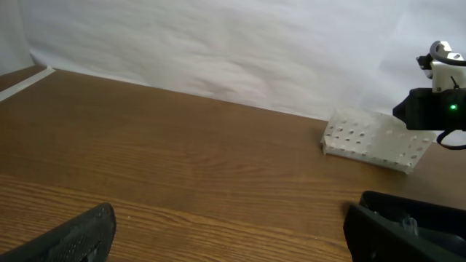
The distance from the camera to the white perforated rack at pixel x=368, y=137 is forty-five centimetres.
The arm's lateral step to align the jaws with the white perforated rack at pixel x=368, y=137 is twenty-five centimetres right.
